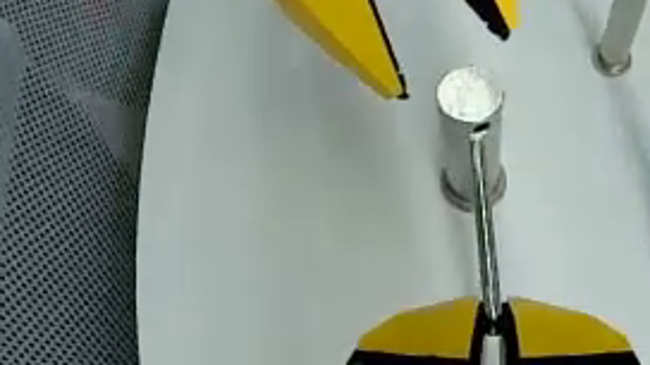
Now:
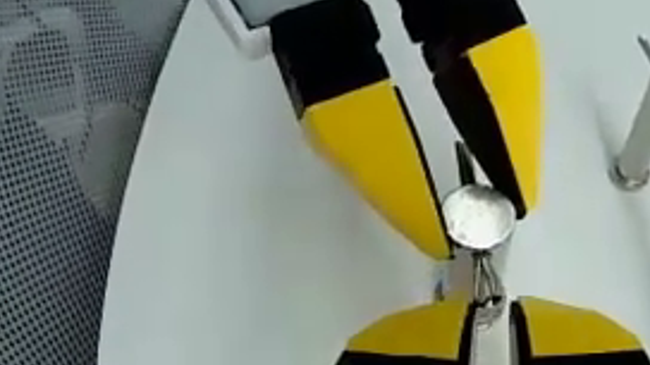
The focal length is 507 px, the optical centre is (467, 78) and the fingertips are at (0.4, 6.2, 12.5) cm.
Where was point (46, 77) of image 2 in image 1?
[59, 45]
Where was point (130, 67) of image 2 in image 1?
[136, 23]
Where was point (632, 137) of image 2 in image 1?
[609, 25]
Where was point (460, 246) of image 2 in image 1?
[456, 120]
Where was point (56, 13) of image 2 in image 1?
out of view
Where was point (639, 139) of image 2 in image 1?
[616, 27]
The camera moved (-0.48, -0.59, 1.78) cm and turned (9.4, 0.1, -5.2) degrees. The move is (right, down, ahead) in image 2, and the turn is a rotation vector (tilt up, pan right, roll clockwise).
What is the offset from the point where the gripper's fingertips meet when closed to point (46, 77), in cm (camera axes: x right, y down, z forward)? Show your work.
In image 1: (59, 45)
Lens distortion: too large to triangulate
Depth by eye ~ 19.2 cm
Right of the camera ~ -21.5 cm
Down from the camera ~ -0.1 cm
From the fingertips = (right, down, depth) - fingertips = (-21.5, -0.1, 19.2) - (0.4, 6.2, 12.5) = (-21.9, -6.3, 6.7) cm
Between the fingers? no
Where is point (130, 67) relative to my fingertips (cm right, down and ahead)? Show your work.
In image 1: (136, 23)
Lens distortion: too large to triangulate
Depth by eye ~ 24.8 cm
Right of the camera ~ -19.7 cm
Down from the camera ~ -0.6 cm
From the fingertips = (right, down, depth) - fingertips = (-19.7, -0.6, 24.8) - (0.4, 6.2, 12.5) = (-20.1, -6.8, 12.3) cm
Between the fingers? no
